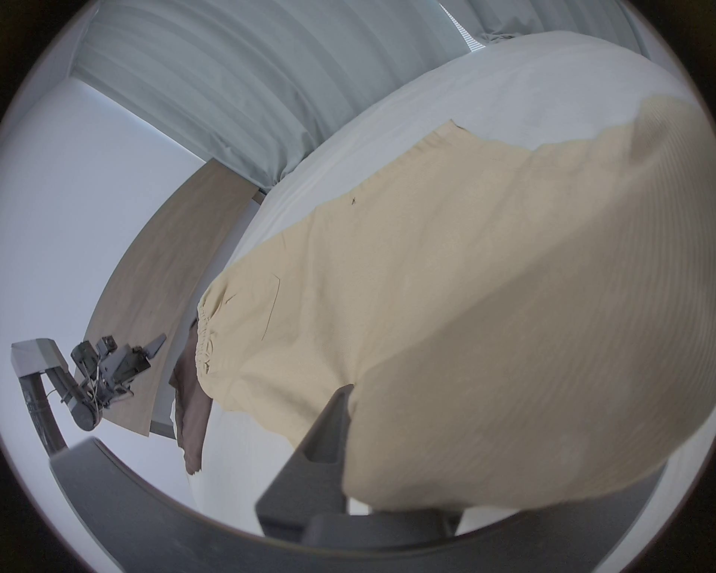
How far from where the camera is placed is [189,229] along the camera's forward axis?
2.531 feet

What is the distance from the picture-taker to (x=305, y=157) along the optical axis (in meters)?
0.97

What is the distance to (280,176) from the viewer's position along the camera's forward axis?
3.574 feet

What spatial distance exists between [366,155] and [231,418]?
47.2 centimetres

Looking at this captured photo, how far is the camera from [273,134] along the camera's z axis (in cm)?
85.9

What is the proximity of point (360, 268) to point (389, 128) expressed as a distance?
1.098ft

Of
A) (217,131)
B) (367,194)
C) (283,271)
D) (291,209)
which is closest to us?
(367,194)

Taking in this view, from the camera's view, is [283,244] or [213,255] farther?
[213,255]

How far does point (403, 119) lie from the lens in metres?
0.29

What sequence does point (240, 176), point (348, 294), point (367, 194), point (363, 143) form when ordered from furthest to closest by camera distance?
point (240, 176), point (363, 143), point (367, 194), point (348, 294)

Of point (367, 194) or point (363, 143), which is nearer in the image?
point (367, 194)

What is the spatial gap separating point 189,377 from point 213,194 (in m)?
1.05

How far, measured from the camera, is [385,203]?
18.9 centimetres

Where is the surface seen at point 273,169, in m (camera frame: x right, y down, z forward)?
(-0.528, -0.738, 1.044)

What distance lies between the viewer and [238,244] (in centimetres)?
88.4

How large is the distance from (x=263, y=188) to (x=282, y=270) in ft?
3.94

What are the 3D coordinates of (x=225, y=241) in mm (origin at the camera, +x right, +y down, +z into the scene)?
(-723, -251, 918)

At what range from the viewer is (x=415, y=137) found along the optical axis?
0.724 feet

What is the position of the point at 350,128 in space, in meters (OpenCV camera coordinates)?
(-0.025, -0.615, 0.620)

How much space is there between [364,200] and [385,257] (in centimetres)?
10.2

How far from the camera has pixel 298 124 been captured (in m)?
0.80

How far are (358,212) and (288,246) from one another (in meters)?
0.12

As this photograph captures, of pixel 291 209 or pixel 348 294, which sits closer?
pixel 348 294
